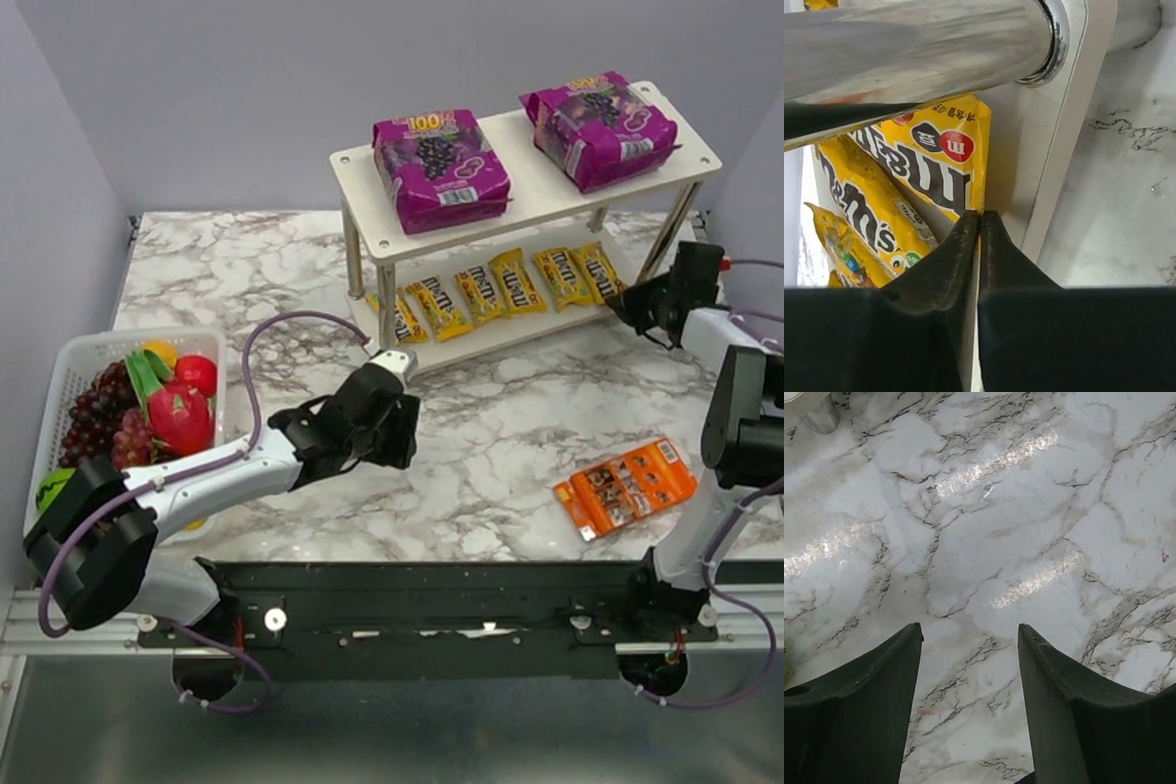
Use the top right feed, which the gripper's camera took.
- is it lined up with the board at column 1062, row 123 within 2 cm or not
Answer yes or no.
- No
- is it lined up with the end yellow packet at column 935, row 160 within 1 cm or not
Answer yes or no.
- No
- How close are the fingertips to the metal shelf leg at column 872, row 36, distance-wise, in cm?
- Around 8.5 cm
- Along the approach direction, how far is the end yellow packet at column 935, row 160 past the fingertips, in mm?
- Around 14 mm
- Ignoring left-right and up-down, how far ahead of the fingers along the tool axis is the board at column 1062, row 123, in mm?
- Around 9 mm
